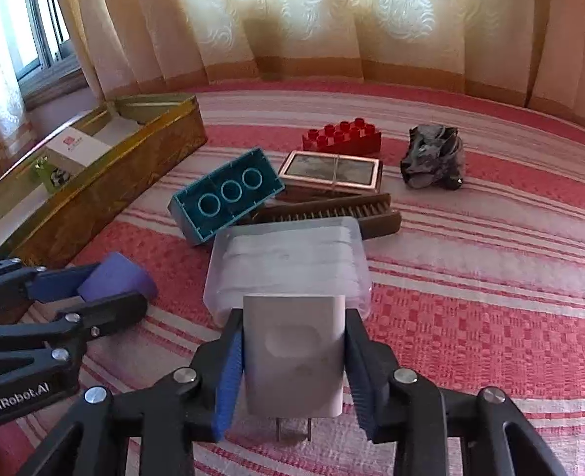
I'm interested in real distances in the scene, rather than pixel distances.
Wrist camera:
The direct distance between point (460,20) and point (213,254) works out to 41 cm.
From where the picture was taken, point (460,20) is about 28 cm away.
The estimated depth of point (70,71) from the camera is 57 cm.
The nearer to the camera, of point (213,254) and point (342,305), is point (342,305).
